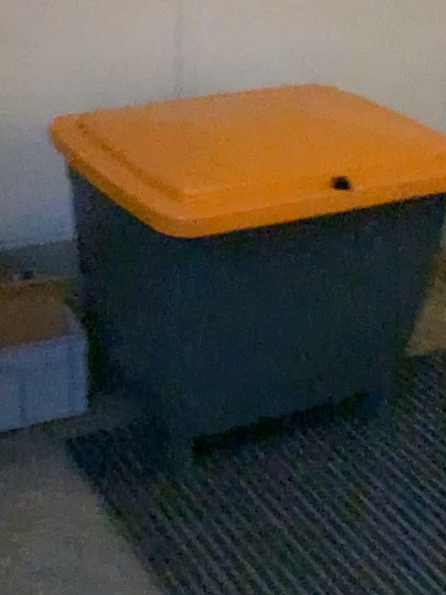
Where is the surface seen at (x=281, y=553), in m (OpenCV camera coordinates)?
(0.12, 0.53, 2.18)

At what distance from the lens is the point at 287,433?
2.55 m

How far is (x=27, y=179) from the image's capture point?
2.69 metres

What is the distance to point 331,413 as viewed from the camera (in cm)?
260

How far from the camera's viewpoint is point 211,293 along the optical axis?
2133mm

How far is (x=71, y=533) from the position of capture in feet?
7.20

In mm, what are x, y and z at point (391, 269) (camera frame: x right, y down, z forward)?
(369, -61, 2354)

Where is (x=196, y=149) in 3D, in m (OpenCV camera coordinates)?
(-0.06, -0.31, 2.22)

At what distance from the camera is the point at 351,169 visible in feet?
7.20

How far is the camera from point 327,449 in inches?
99.3

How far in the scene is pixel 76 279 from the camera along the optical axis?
2.65m

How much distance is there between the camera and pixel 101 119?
246 centimetres
